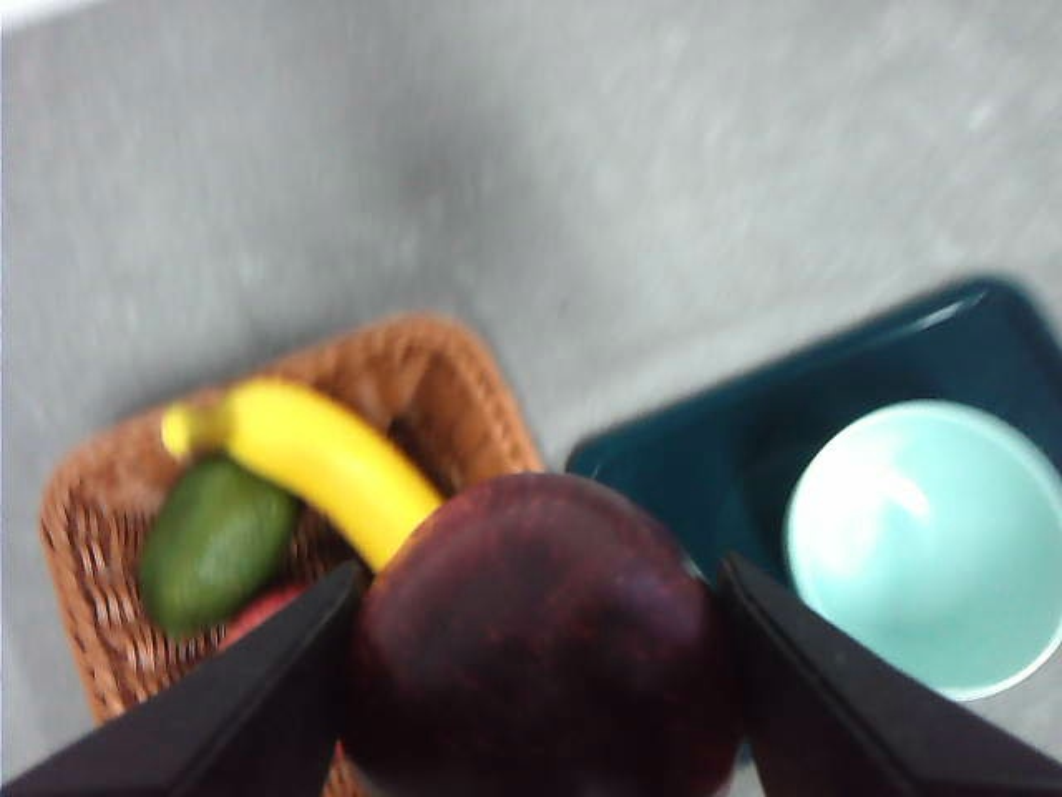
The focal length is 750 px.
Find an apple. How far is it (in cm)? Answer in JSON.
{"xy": [540, 648], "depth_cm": 9.1}
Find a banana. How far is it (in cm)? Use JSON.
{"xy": [292, 435], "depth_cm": 30.6}
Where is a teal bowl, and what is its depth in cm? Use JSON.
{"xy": [923, 518], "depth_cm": 37.1}
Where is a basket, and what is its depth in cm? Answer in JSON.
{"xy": [418, 374], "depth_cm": 34.2}
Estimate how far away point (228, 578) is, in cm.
31.0
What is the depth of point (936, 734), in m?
0.07
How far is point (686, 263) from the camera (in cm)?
41.0
